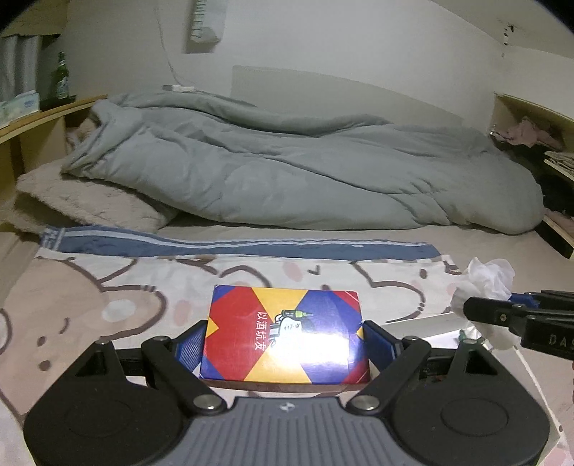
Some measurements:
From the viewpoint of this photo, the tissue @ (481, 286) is 16.4 centimeters away.
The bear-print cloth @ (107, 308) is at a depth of 37.9 centimeters.
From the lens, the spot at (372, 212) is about 68.6 centimeters away.
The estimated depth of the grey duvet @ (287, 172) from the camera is 66.9 centimeters.
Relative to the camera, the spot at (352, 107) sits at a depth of 101.1 centimeters.
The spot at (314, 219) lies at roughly 66.0 centimeters from the camera.
